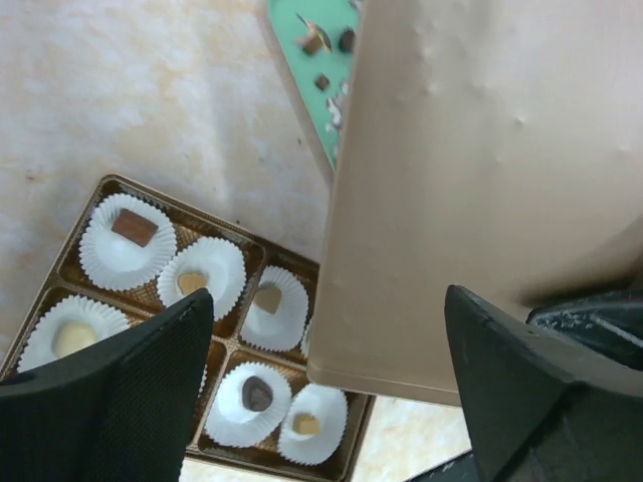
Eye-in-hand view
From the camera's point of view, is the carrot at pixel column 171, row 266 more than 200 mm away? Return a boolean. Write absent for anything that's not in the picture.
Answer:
absent
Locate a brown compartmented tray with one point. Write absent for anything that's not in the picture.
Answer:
column 198, row 219
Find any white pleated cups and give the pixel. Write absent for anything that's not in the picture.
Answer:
column 127, row 244
